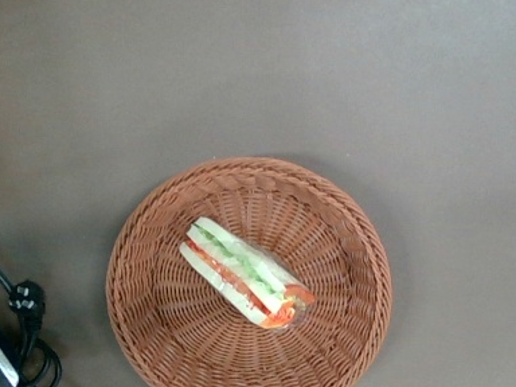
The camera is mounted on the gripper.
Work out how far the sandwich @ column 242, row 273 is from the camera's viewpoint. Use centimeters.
48.4 centimeters
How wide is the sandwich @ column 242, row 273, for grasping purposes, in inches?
2.1 inches
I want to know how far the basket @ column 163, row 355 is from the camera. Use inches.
22.7 inches
